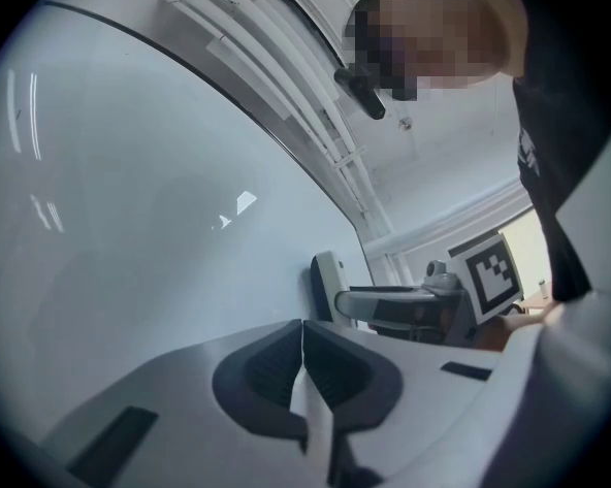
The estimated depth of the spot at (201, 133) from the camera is 0.13 m.
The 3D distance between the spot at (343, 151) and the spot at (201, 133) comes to 1.73 m.
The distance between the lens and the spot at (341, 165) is 1.49 m.
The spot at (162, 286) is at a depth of 0.07 m.
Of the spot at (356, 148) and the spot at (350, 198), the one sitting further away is the spot at (350, 198).
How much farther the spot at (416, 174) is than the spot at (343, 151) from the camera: 0.57 m.
